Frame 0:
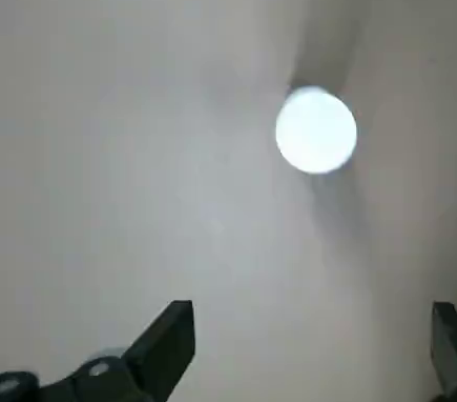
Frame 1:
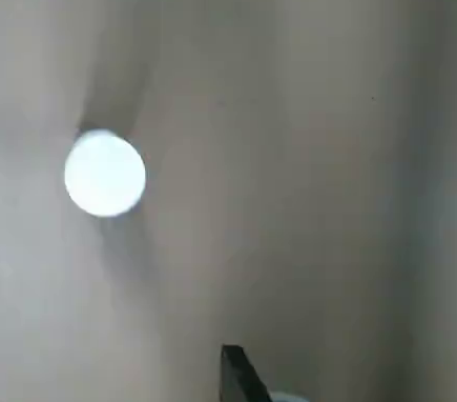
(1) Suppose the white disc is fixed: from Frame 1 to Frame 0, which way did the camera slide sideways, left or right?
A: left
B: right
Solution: A
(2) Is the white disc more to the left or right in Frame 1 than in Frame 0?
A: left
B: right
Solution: A
